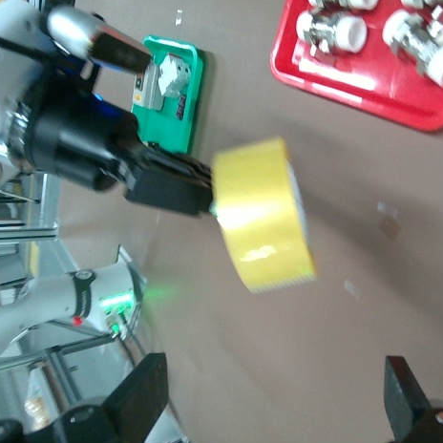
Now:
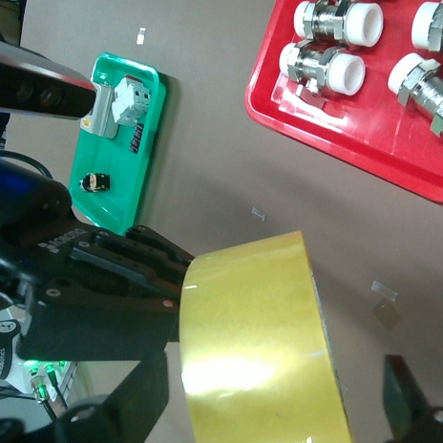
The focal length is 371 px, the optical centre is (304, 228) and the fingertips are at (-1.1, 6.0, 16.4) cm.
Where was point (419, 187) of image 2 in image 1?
[411, 121]
